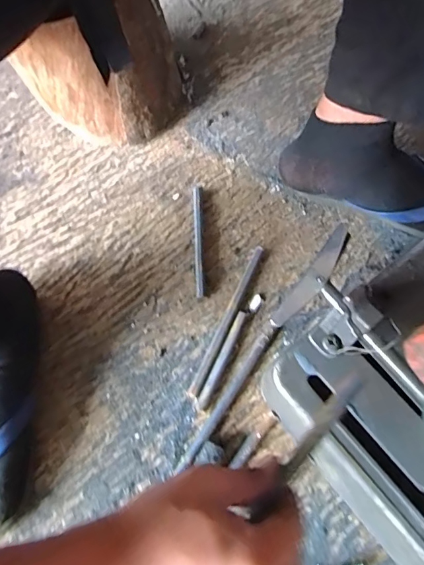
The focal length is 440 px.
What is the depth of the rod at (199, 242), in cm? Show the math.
Opposite edges: (196, 185), (200, 299)
Actual size ~ 14.2 cm
Size in the image = sqrt((200 - 196)**2 + (299 - 185)**2) = 114 px
Depth = focal length * actual size / size in the image = 440 * 14.2 / 114 = 54.8 cm
